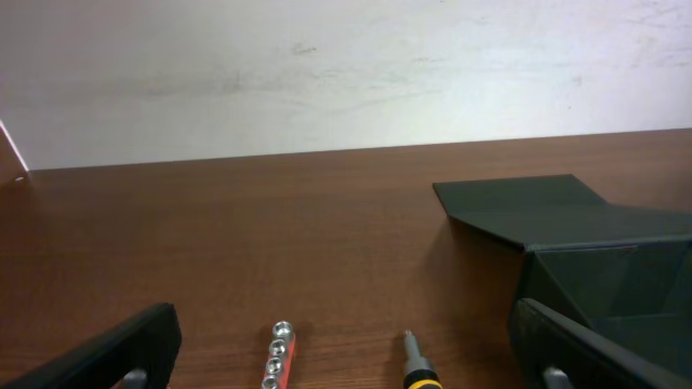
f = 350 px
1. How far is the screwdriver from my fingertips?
173 mm.
